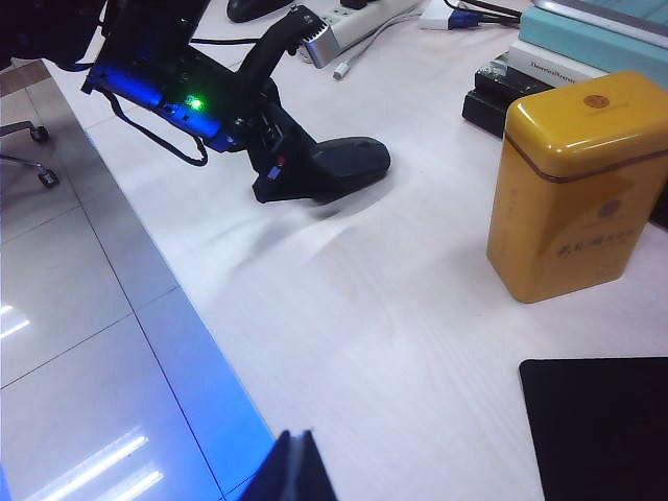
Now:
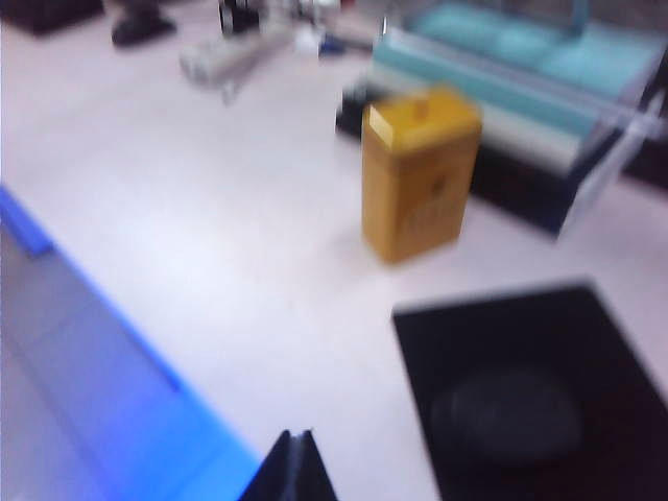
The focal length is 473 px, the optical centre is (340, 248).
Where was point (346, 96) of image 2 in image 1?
[479, 80]
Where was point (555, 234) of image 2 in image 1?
out of view
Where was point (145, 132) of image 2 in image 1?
hidden
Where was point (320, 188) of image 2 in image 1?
[440, 188]
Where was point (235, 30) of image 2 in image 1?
[355, 5]
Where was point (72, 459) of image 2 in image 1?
[167, 424]
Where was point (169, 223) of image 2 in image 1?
[265, 218]
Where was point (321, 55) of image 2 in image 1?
[451, 30]
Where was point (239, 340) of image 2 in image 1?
[329, 371]
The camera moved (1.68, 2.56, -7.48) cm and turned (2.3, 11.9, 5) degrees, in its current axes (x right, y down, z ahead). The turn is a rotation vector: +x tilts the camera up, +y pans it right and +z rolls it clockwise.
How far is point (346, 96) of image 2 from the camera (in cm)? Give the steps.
In image 1: (479, 80)
Lens distortion: small
Corrected for the turn = (479, 80) rotated by (-2.3, -11.9, -5) degrees = (363, 100)
Disparity in x = 363 − 346 = 17 px
Pixels from centre = 363 − 340 = 23 px
Depth = (focal length × move right − pixels from centre × move ahead) / disparity = (473 × 1.68 − 23 × (-7.48)) / 17 = (794.64 − (-172.04)) / 17 = 966.68 / 17 = 56.9 cm
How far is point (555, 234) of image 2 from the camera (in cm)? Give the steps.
In image 1: out of view, so can't triangulate
Depth ≈ 45.5 cm
